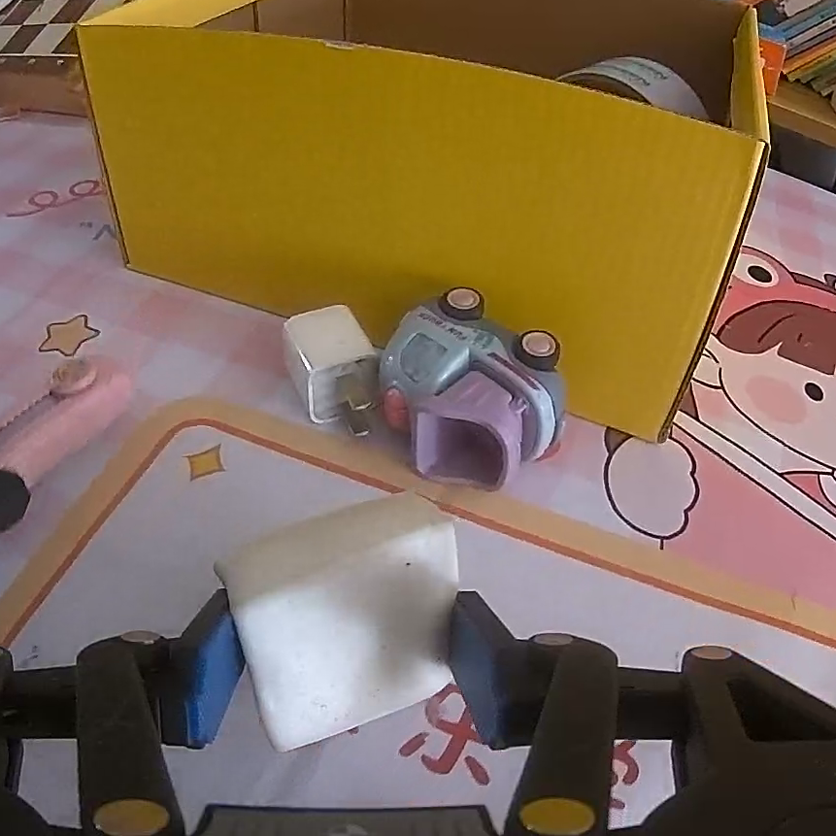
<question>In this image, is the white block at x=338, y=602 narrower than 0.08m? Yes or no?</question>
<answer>yes</answer>
